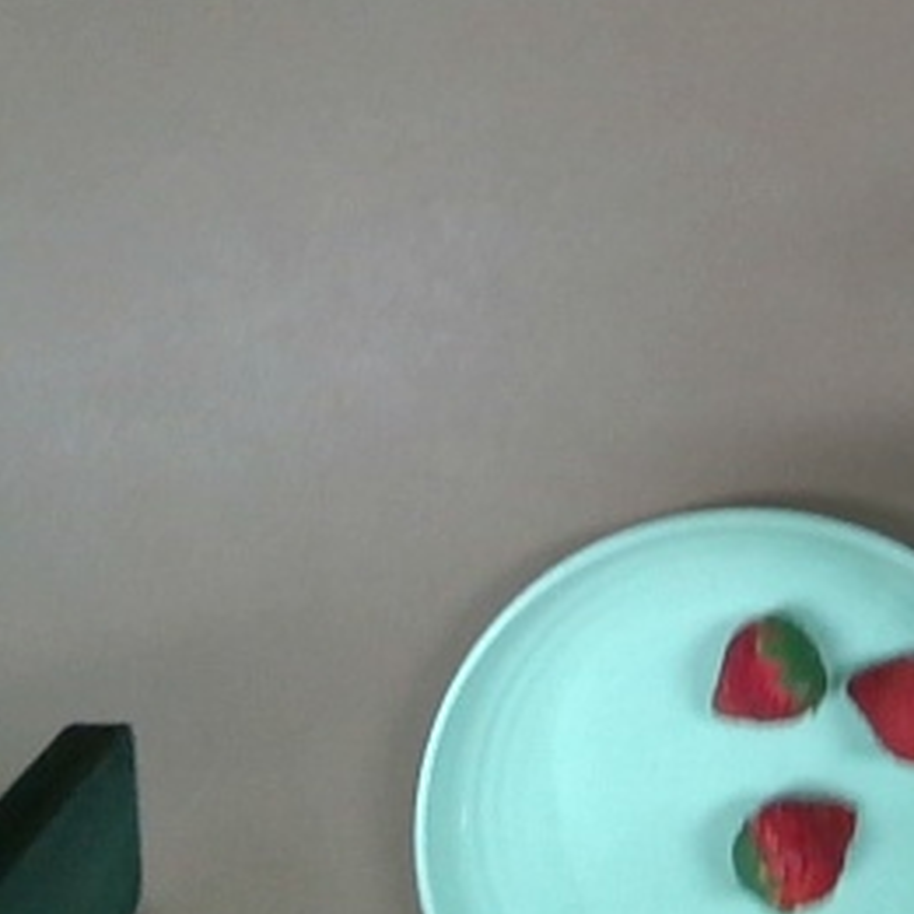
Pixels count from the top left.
### Compared to the strawberries, is the plate at (583, 828) more to the left or to the right in this photo?
Left

### Image-space vertical direction of the strawberries relative to the plate at (583, 828): up or down?
Up

### Quick check: is one of the strawberries less than 1 cm wide?
No

